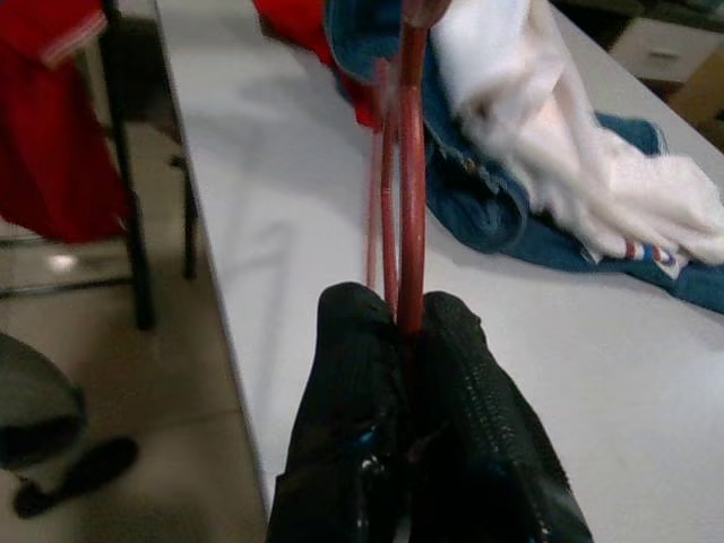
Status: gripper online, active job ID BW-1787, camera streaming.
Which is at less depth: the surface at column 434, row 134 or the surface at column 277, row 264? the surface at column 277, row 264
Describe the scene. A black two-fingered gripper holds a reddish hanger-like object above a white table. Clothes in blue denim, white and red lie on the table. To the left, red fabric hangs by a dark metal frame above a tiled floor.
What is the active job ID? BW-1787
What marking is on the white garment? Red and blue stripes
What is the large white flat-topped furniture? Table
